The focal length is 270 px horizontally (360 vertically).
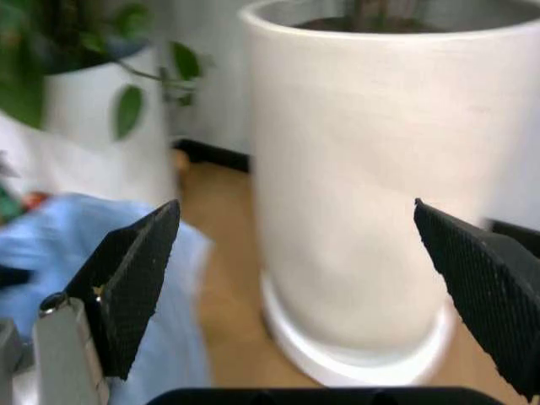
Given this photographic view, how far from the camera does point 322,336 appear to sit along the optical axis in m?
0.44

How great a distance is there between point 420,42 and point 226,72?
818 millimetres

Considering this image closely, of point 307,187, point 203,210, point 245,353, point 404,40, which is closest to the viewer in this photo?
point 404,40

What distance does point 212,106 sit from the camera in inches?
41.49

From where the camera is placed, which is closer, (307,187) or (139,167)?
(307,187)

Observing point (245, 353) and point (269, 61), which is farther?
point (245, 353)

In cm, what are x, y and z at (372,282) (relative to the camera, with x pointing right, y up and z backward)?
(13.6, -7.6, -35.2)

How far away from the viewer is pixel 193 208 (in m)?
0.96

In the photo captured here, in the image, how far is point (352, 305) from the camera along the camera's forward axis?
381 mm

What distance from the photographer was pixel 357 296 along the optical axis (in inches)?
14.57

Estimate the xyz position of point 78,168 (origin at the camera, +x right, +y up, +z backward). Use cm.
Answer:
(-46.6, 6.5, -66.6)

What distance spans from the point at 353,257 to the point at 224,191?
2.424 feet

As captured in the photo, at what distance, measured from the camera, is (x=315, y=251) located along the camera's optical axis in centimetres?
36.5

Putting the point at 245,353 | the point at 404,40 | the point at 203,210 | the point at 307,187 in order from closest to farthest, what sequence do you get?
the point at 404,40
the point at 307,187
the point at 245,353
the point at 203,210

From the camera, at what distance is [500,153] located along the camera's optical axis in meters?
0.29

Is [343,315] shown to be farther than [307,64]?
Yes

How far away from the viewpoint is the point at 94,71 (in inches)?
23.70

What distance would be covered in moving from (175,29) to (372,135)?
0.94m

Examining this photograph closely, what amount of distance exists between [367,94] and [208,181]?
2.872ft

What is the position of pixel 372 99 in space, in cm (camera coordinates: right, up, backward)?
(9.9, 7.4, -25.6)

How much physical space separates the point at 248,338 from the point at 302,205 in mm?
368

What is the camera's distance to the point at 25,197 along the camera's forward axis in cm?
88.5

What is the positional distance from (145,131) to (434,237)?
0.76 metres
